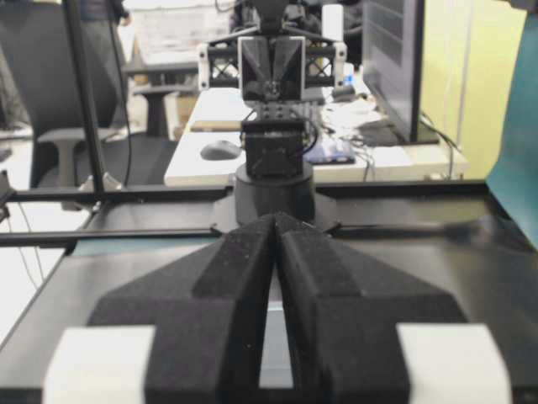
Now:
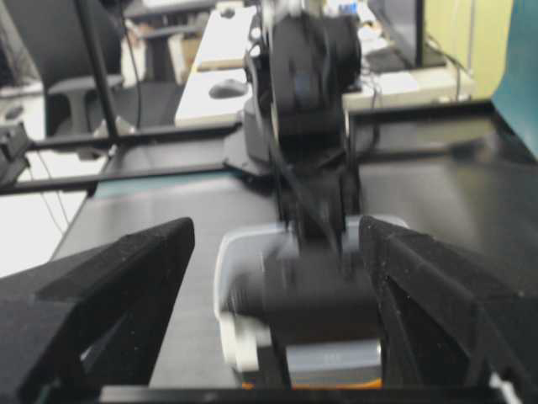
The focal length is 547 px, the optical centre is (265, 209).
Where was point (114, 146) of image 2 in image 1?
[99, 201]
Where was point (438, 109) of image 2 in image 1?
[431, 187]
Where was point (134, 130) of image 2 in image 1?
[121, 187]
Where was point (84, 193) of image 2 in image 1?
[62, 250]
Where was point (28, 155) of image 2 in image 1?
[8, 205]
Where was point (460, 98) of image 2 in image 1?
[452, 176]
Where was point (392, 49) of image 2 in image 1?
[385, 123]
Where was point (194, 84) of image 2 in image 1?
[186, 143]
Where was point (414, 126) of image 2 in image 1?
[408, 203]
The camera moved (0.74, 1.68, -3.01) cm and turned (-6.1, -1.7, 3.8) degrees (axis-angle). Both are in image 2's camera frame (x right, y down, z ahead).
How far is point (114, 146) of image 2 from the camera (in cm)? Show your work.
In image 1: (99, 201)
Lens distortion: small
Without the rotation = (99, 201) rotated by (6.1, 1.7, -3.8) degrees = (114, 153)
Shift in y = 153 − 146 = 7 px, too small to triangulate
Depth by eye ≈ 97.8 cm
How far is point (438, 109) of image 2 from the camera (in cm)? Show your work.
In image 1: (431, 187)
Lens distortion: small
Without the rotation = (431, 187) rotated by (6.1, 1.7, -3.8) degrees = (447, 116)
Shift in x = 447 − 438 = 9 px, too small to triangulate
Depth by eye ≈ 93.9 cm
